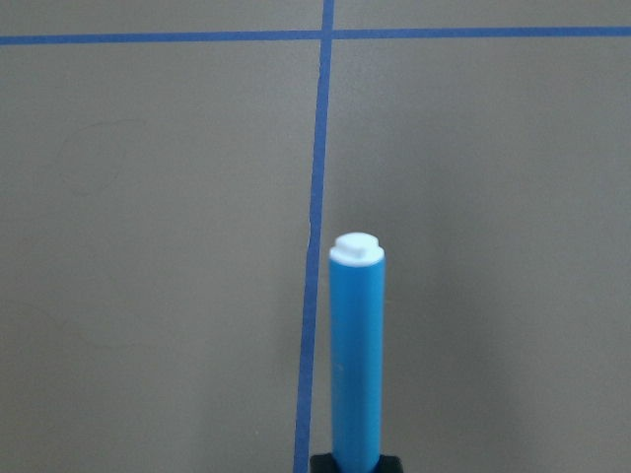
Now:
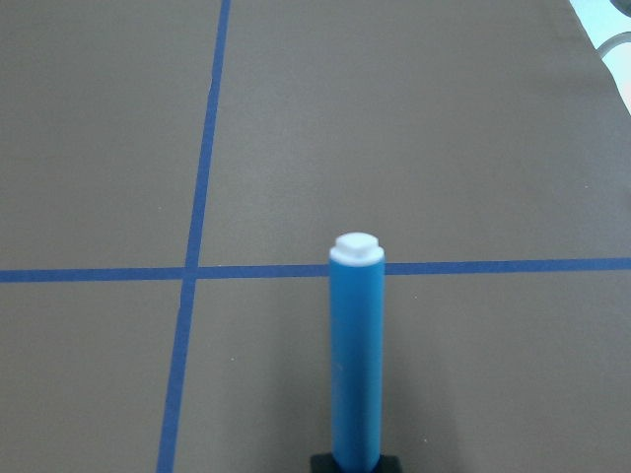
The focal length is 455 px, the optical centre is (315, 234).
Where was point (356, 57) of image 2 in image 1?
[498, 191]
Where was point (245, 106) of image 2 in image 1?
hidden
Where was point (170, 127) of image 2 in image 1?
[264, 305]
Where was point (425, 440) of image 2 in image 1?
out of view
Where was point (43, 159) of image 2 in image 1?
[124, 348]
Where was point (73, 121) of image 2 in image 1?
[152, 290]
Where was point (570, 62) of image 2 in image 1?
out of view
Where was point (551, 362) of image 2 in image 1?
out of view
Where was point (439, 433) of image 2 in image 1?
out of view
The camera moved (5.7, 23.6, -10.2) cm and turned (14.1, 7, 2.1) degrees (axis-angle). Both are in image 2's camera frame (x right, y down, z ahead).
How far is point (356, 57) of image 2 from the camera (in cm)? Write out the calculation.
Same point in image 1: (498, 191)
Lens distortion: small
Without the rotation = (498, 191) rotated by (-14.1, -7, -2.1) degrees = (437, 298)
Shift in y = 298 - 57 = 241 px
Pixels from centre = 298 - 234 = 64 px
Depth = (focal length * move down - pixels from centre * move ahead) / shift = (455 * 23.6 - 64 * (-10.2)) / 241 = (10738 - (-652.8)) / 241 = 11390.8 / 241 = 47.3 cm
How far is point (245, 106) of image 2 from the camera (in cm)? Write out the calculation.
Same point in image 1: hidden, so can't triangulate
Estimated depth ~ 43.3 cm
